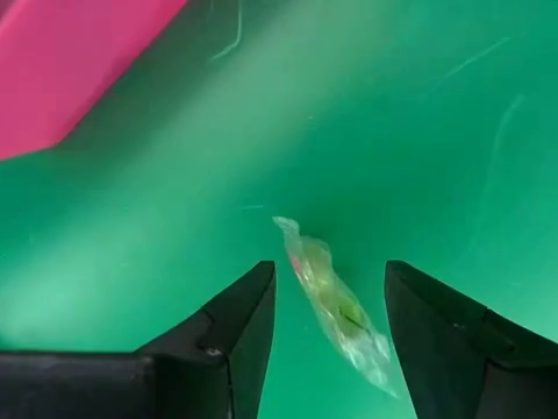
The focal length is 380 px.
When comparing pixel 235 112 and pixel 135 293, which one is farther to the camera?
pixel 135 293

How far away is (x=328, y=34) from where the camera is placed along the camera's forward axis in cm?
14.5

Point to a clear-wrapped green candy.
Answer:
[337,309]

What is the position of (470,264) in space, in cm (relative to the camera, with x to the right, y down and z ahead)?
(7.9, 2.3, 15.5)

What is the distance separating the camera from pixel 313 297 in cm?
16.2

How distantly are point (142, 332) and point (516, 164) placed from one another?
17.9 cm

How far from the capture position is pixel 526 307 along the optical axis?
0.156m

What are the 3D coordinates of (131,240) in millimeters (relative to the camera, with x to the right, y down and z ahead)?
(-67, 14, 170)

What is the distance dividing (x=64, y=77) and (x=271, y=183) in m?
0.082

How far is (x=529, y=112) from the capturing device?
0.140 m

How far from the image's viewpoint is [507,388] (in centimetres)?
5.2

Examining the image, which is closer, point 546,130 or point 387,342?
point 546,130

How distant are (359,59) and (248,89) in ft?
0.147

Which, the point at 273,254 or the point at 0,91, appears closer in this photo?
the point at 0,91

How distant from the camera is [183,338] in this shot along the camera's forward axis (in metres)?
0.063

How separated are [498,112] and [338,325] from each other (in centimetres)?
10.6

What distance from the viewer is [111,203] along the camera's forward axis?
16.8cm

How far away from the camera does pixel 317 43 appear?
0.479 feet
